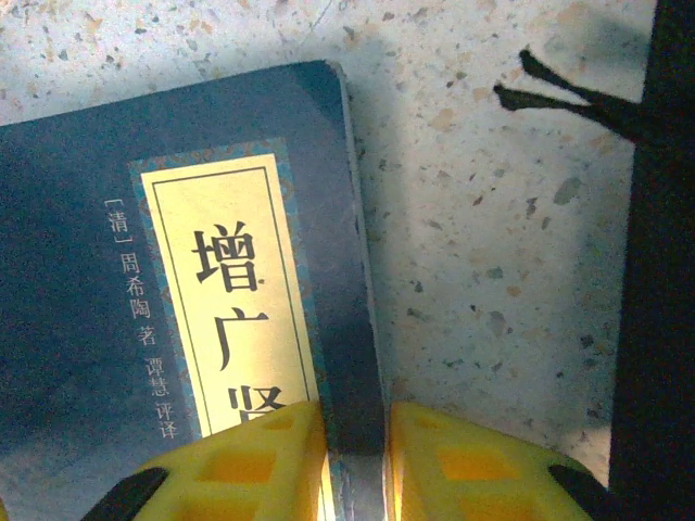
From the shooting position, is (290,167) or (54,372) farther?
(54,372)

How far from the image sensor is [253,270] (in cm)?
8.3

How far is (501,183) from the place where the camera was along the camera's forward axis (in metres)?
0.080

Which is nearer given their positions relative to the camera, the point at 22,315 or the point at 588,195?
the point at 588,195

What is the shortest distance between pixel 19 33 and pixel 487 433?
138 mm

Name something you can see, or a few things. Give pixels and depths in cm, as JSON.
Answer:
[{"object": "book", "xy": [163, 271], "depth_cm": 8.8}]

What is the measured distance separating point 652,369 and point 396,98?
69 millimetres

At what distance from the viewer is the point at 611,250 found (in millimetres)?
78

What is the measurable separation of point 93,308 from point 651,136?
0.377 feet

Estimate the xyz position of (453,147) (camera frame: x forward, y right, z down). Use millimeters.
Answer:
(81, 20, -23)

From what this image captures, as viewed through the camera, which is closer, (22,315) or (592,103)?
(592,103)

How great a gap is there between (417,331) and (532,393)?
26 mm

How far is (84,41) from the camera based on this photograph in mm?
98

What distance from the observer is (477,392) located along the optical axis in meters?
0.090

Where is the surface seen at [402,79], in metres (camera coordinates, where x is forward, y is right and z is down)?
(0.081, 0.010, -0.036)

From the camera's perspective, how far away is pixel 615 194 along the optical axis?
0.076 m

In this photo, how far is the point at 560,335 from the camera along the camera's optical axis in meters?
0.083

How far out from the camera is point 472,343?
0.088 m
